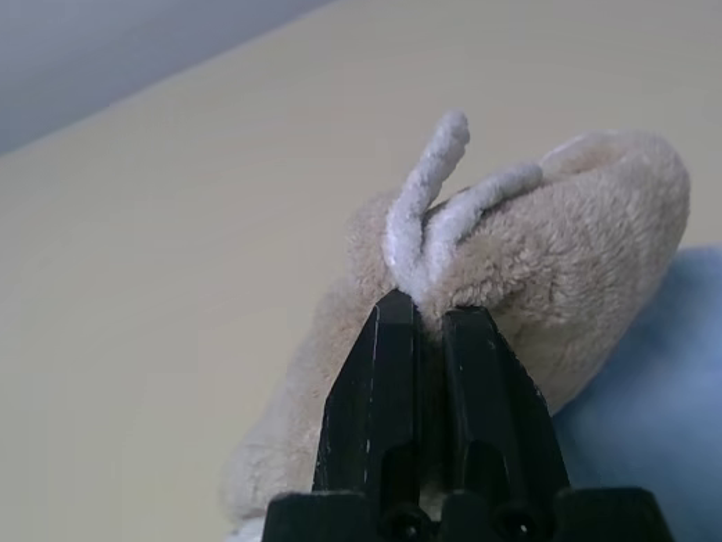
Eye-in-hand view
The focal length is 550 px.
If you measured straight from the spot at <384, 380> to the spot at <423, 193> with a ruler, what would you get?
a: 21 cm b: 5 cm c: 13 cm d: 9 cm
Answer: b
So how far is the spot at <575, 297> from the spot at <617, 460>?
a: 15 cm b: 8 cm
Answer: b
From where this photo was taken, how far away is the spot at <482, 198>?
a: 26 cm b: 9 cm c: 18 cm d: 13 cm
Answer: d
